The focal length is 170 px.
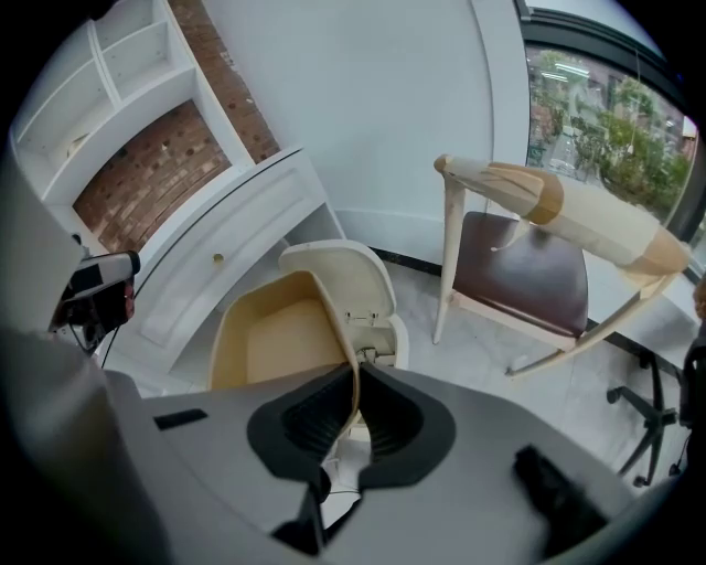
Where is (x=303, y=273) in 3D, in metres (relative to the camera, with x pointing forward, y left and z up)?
(0.171, 0.052, 0.009)

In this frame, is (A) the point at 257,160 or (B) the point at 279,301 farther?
(A) the point at 257,160

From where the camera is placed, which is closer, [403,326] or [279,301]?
[279,301]

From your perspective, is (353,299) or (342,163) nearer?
(353,299)

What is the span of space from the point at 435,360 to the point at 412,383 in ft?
2.157

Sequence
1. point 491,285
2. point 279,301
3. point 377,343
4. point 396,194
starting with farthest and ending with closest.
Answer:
point 396,194 > point 377,343 > point 491,285 > point 279,301

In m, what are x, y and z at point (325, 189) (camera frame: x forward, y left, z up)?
(0.885, 0.160, 0.532)

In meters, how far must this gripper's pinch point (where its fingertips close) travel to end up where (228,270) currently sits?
0.330

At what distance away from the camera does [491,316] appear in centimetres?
30.1

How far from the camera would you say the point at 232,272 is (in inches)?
12.14

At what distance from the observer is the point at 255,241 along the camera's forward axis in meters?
0.327

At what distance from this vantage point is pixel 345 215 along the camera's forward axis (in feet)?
3.164

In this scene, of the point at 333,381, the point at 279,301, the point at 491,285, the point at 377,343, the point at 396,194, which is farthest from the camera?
the point at 396,194

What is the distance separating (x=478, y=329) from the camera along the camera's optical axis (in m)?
0.600

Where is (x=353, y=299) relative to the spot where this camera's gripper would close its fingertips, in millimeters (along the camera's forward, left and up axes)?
(242, -7, 14)

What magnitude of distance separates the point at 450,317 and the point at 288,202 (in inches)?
29.90

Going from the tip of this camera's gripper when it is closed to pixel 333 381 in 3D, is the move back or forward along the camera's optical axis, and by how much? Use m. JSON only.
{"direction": "back", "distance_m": 0.022}

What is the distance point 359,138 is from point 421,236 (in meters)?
0.502

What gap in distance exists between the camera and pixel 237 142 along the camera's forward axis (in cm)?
44.5

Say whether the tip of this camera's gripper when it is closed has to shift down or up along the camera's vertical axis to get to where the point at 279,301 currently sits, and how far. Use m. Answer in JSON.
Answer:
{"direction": "up", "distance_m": 0.028}

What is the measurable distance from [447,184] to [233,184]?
365mm

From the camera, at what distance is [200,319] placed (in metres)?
0.276

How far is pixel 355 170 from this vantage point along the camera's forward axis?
2.204 feet

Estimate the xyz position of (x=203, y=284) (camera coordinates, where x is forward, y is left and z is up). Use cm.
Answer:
(26.8, 30.1, -0.6)

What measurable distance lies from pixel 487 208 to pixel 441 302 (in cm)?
37.5

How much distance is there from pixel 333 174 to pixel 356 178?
0.148 metres

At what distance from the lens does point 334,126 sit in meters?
0.542
